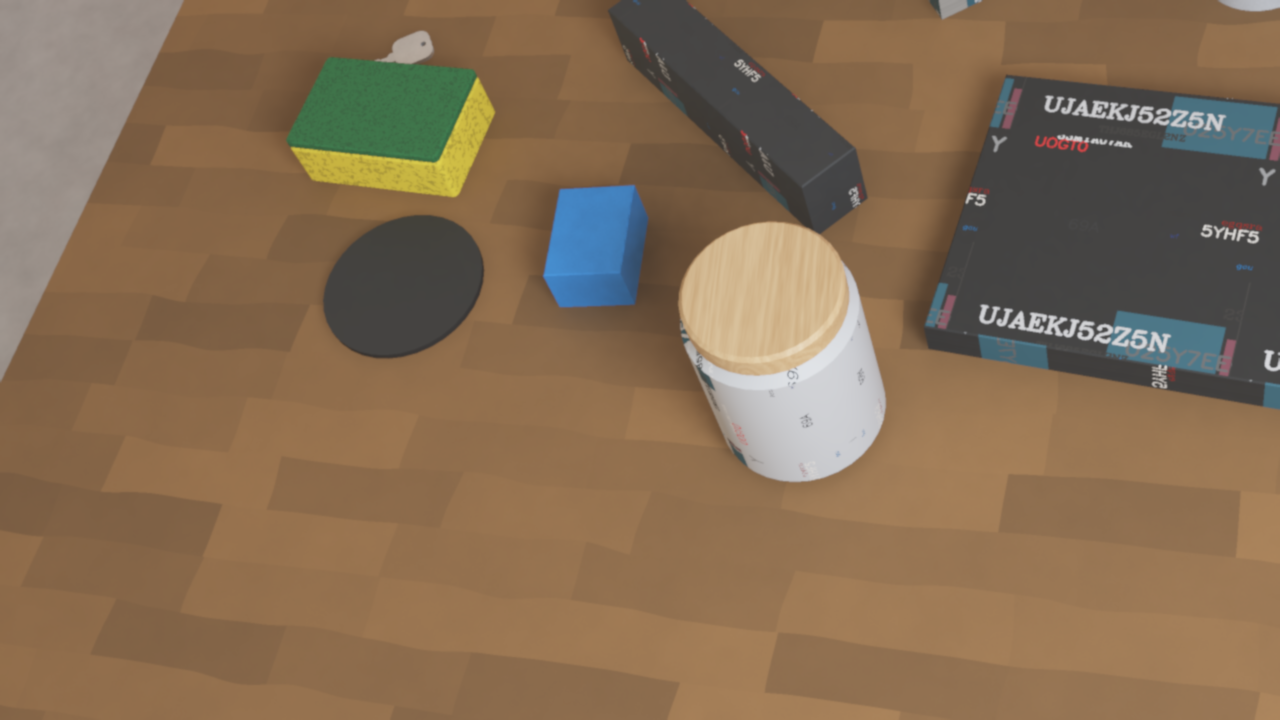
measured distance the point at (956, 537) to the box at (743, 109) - 27.0 cm.
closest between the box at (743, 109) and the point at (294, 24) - The box at (743, 109).
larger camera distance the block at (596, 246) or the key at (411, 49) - The key.
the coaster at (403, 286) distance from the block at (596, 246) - 12.9 cm.
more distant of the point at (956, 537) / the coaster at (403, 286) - The coaster at (403, 286).
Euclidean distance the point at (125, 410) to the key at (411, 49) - 29.2 cm.
